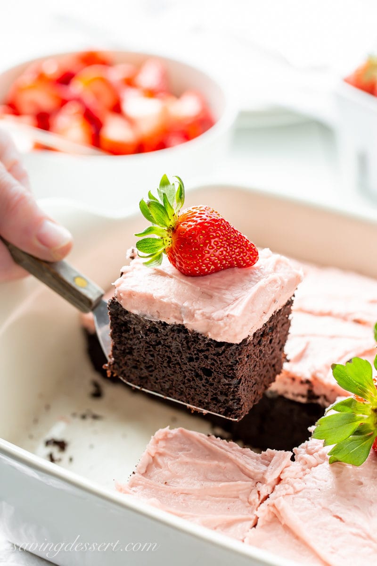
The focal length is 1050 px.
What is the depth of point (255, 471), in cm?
43.5
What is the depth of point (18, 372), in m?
0.511
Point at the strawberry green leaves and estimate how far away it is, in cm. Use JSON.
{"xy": [160, 219], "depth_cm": 40.9}
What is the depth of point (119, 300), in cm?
43.0
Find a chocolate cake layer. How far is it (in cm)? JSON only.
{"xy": [198, 361], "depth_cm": 43.0}
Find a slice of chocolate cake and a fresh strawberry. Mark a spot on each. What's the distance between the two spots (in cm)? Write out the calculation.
Slice of chocolate cake: pixel (203, 332), depth: about 41.5 cm
Fresh strawberry: pixel (190, 235), depth: about 41.1 cm
Offset across the image: about 3.9 cm
Depth offset = 41.5 - 41.1 = 0.4 cm
Distance = sqrt(offset across the image^2 + depth offset^2) = sqrt(3.9^2 + 0.4^2) = 3.9 cm
